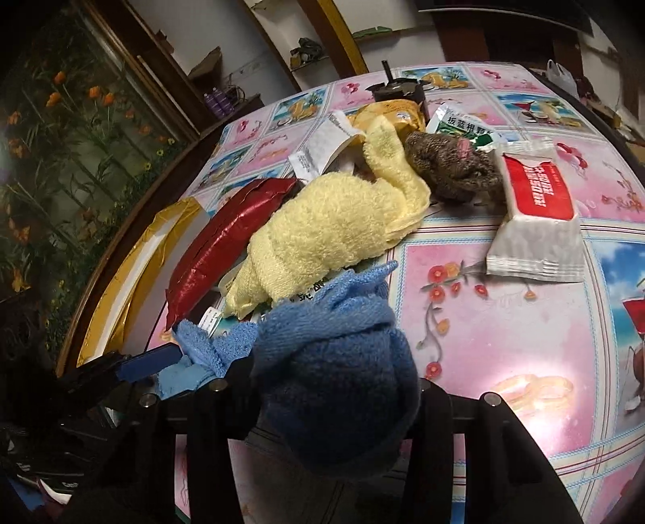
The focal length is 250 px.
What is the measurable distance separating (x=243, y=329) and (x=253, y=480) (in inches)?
3.83

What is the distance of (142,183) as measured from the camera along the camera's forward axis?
0.96m

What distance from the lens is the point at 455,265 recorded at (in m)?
0.13

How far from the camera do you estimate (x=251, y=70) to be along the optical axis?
1.23m

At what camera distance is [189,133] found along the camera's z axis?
113.7 cm

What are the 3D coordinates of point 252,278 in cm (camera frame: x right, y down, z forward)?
(-4.0, 0.3, 14.4)

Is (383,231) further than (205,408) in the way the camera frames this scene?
Yes

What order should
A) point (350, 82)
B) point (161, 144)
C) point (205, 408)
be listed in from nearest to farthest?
point (205, 408)
point (350, 82)
point (161, 144)

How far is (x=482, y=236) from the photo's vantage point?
0.442 feet

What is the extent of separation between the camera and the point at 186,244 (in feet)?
0.96

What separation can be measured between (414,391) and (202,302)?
0.688 feet

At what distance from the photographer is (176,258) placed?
0.913 ft

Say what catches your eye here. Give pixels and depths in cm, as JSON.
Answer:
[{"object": "glossy tablecloth", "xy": [504, 306], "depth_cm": 10.7}]

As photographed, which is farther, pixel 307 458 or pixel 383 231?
pixel 383 231

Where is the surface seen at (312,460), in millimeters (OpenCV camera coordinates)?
(-2, 61, 64)

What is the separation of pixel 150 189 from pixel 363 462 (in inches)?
52.46

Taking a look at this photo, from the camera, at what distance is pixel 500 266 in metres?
0.11

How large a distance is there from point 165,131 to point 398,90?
1423mm
